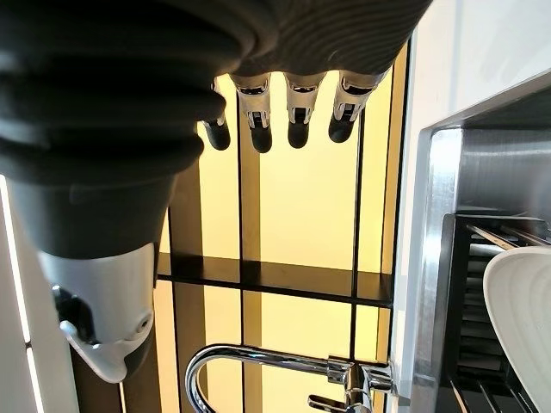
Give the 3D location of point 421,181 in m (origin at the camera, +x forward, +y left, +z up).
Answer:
(0.413, -0.240, 0.057)

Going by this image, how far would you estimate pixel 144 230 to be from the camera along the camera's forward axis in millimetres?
67

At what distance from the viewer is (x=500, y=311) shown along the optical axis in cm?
20.3

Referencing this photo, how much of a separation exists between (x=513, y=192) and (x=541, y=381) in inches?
9.08

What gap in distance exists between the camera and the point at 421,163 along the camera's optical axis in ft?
1.336

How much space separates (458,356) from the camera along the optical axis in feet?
1.186

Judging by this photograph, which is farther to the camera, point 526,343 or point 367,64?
point 526,343

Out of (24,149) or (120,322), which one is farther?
(120,322)

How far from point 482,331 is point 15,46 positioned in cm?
47.3

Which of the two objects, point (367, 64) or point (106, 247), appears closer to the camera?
point (106, 247)

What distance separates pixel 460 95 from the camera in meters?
0.257

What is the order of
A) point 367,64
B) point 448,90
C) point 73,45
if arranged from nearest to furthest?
1. point 73,45
2. point 367,64
3. point 448,90

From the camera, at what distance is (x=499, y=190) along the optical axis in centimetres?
34.6

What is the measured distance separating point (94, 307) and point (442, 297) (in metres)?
0.416

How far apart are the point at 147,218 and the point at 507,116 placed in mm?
326

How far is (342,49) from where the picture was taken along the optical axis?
79mm

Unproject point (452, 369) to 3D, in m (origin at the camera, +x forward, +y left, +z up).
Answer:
(0.364, -0.254, -0.201)

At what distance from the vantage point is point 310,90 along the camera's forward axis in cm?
12.5

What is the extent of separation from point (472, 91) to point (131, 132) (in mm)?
284

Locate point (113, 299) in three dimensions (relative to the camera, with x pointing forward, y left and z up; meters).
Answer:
(0.073, 0.040, -0.021)

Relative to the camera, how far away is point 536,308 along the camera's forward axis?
185 mm

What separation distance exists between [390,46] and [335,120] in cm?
7.6

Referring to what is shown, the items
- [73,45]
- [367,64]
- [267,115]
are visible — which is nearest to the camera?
[73,45]
